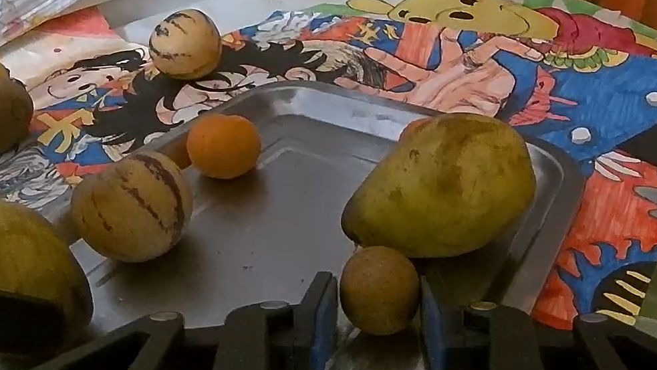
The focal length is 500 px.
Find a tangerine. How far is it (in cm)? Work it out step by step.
Position in the image: (224, 146)
Opposite edges: (222, 114), (222, 180)
Size in the image = 180 - 114 = 66 px
True size ≈ 3.2 cm
Distance from the camera = focal length · true size / size in the image = 500 · 3.2 / 66 = 24.2 cm
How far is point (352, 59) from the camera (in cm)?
36.2
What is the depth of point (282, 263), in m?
0.194
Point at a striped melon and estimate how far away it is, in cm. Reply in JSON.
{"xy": [132, 207], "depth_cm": 16.9}
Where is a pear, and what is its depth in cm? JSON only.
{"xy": [3, 257], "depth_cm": 12.1}
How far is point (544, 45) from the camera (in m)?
0.303
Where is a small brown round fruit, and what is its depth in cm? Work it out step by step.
Position in the image: (379, 290)
Opposite edges: (379, 246), (379, 336)
Size in the image = 336 - 246 = 90 px
True size ≈ 2.7 cm
Distance from the camera = focal length · true size / size in the image = 500 · 2.7 / 90 = 15.0 cm
